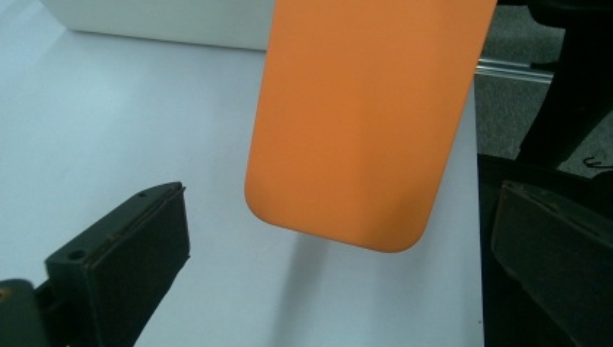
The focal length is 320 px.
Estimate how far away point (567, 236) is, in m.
0.06
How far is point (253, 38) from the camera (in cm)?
26.3
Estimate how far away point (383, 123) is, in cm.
11.5
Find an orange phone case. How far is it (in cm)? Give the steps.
Position in the image: (370, 61)
Opposite edges: (261, 95), (456, 129)
Size in the image = √((456 − 261)² + (129 − 95)²) = 198 px
Physical size ≈ 7.2 cm
Distance from the camera = focal length × physical size ÷ size in the image = 320 × 7.2 ÷ 198 = 11.6 cm
